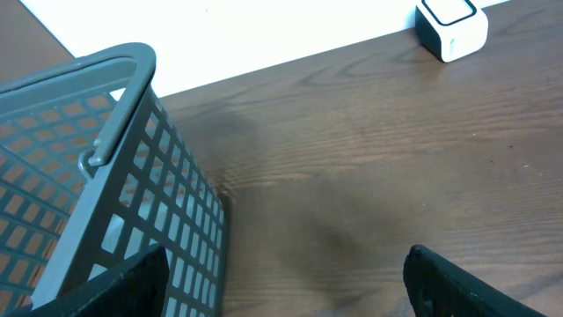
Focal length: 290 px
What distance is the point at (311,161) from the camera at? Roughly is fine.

In camera coordinates, the point at (311,161) has a depth of 49 cm.

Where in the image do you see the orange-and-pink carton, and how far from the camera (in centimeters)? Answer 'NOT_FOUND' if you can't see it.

NOT_FOUND

